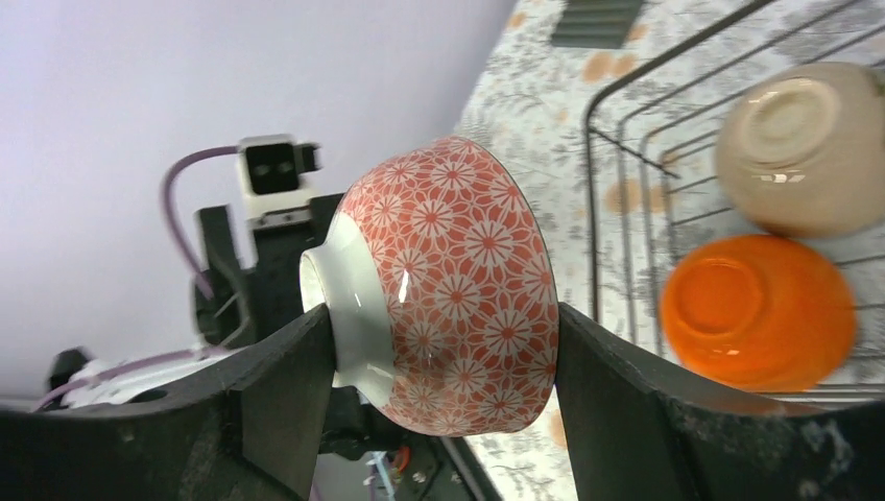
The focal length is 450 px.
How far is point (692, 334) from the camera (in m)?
0.295
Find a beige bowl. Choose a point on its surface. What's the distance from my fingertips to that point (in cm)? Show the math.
Where the fingertips would meet: at (444, 311), depth ≈ 14.9 cm
Beige bowl: at (798, 146), depth ≈ 26.5 cm
Forward = object depth - fingertip depth = 26.5 - 14.9 = 11.6 cm
Right of the fingertips ≈ 21.0 cm
Down from the fingertips ≈ -8.3 cm
Straight-line distance = √(forward² + right² + down²) = √(11.6² + 21.0² + (-8.3)²) = 25.4 cm
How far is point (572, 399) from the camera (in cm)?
12.2
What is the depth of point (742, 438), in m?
0.052
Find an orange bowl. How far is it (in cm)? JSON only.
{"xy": [757, 313], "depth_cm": 26.8}
